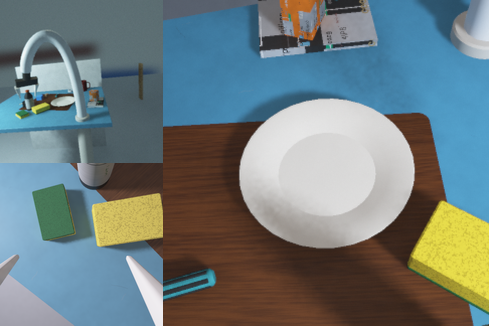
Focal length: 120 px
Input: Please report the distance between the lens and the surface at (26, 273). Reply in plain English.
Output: Measured from the camera, the surface at (26, 273) is 25.5 centimeters away.
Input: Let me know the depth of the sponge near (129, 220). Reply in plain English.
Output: From the viewpoint of this photo, the sponge near (129, 220) is 20.6 centimeters away.
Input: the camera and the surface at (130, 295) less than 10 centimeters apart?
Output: no
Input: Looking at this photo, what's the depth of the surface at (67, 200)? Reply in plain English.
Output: In this image, the depth of the surface at (67, 200) is roughly 22.6 centimeters.
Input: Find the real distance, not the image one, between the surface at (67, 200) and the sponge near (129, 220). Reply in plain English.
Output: A string stretched from the surface at (67, 200) to the sponge near (129, 220) would measure 11.6 centimeters.
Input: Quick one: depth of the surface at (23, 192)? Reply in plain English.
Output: The distance from the camera to the surface at (23, 192) is 25.6 centimeters.
